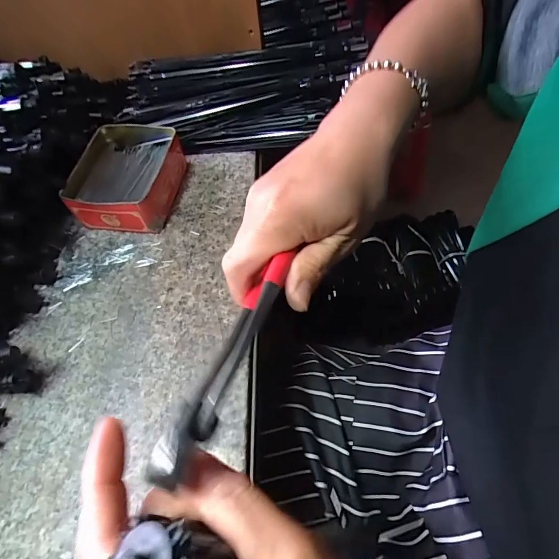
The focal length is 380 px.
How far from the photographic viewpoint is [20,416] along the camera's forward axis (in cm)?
32.0

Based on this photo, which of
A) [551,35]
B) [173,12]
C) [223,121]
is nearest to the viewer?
[551,35]

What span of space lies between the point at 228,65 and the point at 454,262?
2.895ft

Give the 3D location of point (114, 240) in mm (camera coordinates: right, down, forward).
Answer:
(-180, -42, 412)

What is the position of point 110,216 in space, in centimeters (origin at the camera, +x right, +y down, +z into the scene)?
(-17.5, -6.5, 39.3)

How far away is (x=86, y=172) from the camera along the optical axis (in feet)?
1.346

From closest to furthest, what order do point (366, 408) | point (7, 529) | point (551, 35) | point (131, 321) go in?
point (551, 35)
point (7, 529)
point (131, 321)
point (366, 408)

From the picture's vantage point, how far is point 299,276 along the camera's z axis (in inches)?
7.46

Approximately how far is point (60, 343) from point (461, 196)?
1.147m

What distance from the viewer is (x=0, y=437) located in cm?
31.1

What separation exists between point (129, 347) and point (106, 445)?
214 mm

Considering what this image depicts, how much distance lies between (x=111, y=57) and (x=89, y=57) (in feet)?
0.107

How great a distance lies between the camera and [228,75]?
46.4cm

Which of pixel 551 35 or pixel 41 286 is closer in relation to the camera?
pixel 551 35

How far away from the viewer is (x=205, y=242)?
0.400 m

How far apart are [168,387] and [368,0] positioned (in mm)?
797

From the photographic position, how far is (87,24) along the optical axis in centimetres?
54.4

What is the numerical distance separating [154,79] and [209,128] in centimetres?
10.1

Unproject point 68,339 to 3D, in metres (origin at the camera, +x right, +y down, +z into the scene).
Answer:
(-0.198, 0.057, 0.355)

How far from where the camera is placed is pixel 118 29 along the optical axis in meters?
0.549

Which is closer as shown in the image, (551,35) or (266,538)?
(266,538)

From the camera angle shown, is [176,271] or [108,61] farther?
[108,61]

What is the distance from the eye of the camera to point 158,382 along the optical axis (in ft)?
1.066
